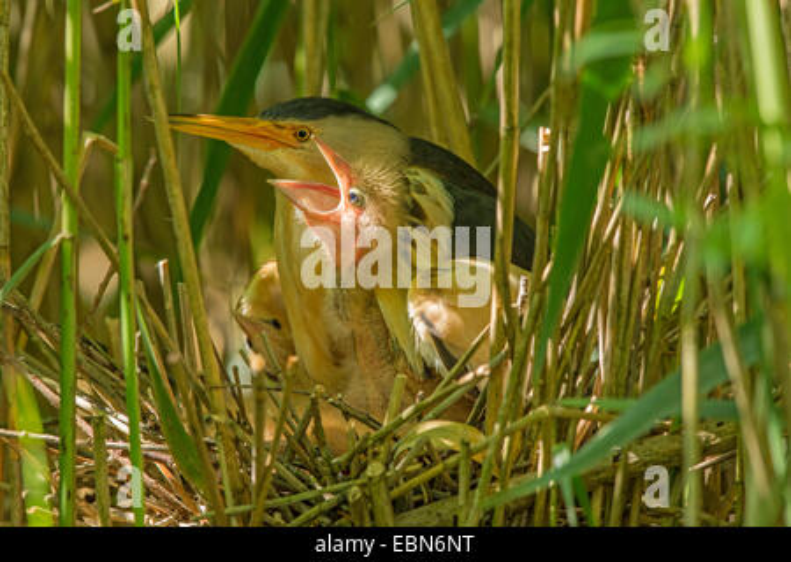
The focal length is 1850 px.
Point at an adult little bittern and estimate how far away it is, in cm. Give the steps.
Pixel: (399, 197)
Edge pixels: (319, 99), (382, 415)
Apparent size = √((382 − 319)² + (415 − 99)²) = 322 px
Physical size ≈ 12.5 cm
Depth = focal length × physical size ÷ apparent size = 1850 × 12.5 ÷ 322 = 71.8 cm
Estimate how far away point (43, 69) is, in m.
0.801
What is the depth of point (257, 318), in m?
0.756
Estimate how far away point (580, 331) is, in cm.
57.7
